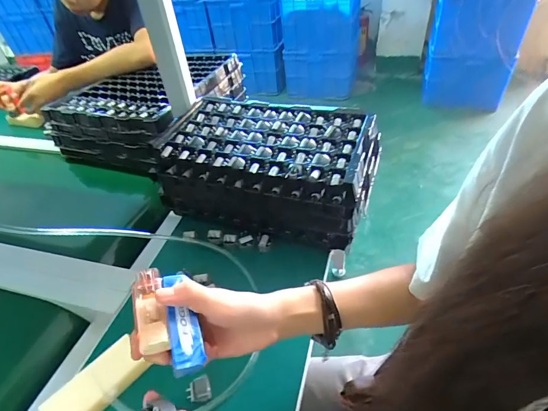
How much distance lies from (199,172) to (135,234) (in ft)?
0.485

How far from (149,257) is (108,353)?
181 mm

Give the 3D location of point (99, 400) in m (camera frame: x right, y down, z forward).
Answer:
(-0.211, 0.235, 0.413)

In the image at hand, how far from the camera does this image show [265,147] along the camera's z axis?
56.0cm

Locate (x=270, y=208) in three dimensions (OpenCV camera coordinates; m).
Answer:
(-0.006, 0.004, 0.555)

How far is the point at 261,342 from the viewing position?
12.44 inches

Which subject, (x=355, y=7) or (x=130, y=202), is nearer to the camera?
(x=130, y=202)

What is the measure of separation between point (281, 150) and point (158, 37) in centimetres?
31.8

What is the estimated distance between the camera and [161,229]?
70.9 cm

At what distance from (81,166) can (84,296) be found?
0.433 m

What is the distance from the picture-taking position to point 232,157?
0.546 m

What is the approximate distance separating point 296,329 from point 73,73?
1.074 m

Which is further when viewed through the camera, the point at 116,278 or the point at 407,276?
the point at 116,278

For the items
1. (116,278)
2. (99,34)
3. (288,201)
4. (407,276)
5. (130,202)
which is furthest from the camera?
(99,34)

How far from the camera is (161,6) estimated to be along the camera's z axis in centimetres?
54.4

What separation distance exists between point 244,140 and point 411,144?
1612 millimetres

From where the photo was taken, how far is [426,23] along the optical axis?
2182 mm

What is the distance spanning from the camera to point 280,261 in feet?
1.943

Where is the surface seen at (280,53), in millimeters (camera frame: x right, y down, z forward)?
(38, -856, 1925)

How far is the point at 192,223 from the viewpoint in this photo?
64.9 cm

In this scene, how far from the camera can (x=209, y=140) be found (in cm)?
59.5

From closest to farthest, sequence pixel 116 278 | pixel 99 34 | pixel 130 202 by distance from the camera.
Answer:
pixel 116 278, pixel 130 202, pixel 99 34

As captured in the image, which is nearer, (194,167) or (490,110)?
(194,167)
